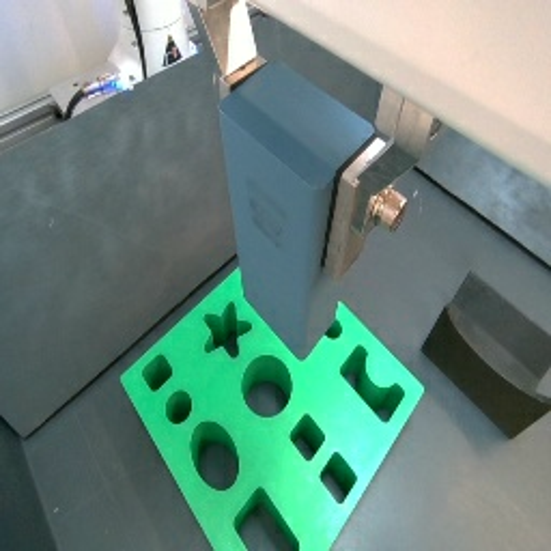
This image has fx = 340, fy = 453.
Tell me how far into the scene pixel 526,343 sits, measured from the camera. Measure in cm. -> 35.9 centimeters
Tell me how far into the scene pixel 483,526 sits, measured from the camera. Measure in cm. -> 34.0 centimeters
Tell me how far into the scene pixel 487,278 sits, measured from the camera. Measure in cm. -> 49.4 centimeters
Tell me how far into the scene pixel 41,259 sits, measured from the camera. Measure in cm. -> 34.8 centimeters
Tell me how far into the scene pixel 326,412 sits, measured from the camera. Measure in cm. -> 34.3 centimeters
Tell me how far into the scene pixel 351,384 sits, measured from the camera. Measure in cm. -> 40.5 centimeters
